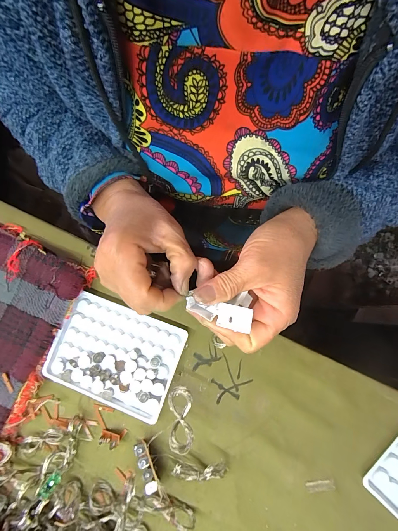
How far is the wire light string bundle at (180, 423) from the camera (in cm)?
23.4
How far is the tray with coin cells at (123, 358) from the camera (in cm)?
27.5
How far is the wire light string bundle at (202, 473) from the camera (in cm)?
24.3
